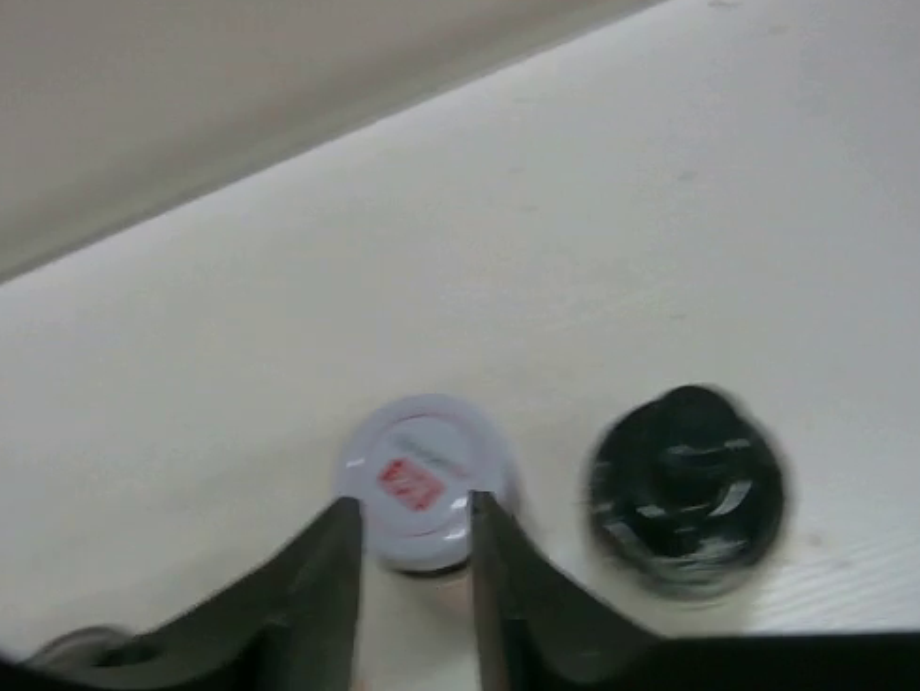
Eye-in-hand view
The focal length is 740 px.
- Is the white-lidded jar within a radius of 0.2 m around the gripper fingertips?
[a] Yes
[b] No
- a
